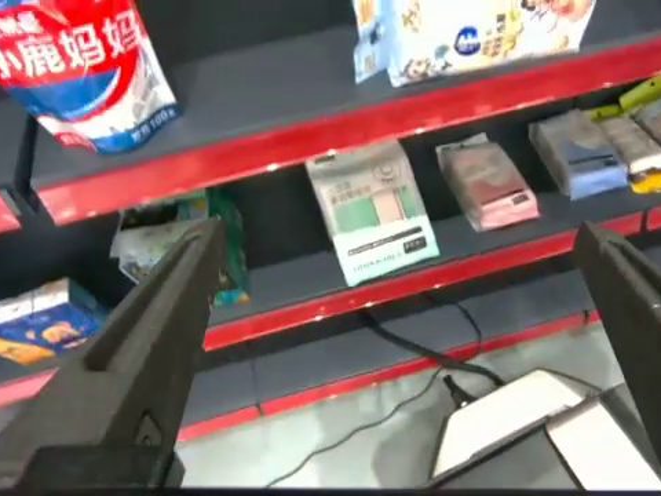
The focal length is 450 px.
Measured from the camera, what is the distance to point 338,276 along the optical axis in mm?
777

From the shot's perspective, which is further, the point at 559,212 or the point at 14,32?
the point at 559,212

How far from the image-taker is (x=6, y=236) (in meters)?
0.852

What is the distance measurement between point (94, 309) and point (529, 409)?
848mm

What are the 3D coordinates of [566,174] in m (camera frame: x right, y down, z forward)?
(0.436, -0.136, 0.798)

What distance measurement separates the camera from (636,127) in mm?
856

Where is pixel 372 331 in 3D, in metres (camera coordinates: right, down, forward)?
(0.102, 0.199, 1.068)

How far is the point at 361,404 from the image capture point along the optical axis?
1198mm

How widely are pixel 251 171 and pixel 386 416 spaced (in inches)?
35.72

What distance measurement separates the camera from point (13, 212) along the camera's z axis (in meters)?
0.450

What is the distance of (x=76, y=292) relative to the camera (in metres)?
0.692

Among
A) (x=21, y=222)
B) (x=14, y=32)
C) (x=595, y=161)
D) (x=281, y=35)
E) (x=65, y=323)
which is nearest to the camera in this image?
(x=14, y=32)

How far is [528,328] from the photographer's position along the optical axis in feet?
3.532

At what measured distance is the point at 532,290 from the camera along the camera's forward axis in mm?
1107

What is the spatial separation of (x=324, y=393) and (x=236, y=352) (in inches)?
8.96

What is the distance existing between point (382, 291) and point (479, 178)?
0.279 metres

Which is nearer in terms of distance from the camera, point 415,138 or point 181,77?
point 181,77

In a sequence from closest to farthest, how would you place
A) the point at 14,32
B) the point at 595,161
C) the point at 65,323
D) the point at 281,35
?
the point at 14,32 → the point at 281,35 → the point at 65,323 → the point at 595,161

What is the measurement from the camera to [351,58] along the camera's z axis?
0.500 m

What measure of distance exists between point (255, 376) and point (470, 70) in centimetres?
81.6

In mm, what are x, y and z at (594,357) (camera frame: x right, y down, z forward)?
(725, 301, 1173)

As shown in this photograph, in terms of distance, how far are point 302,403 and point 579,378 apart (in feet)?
2.424
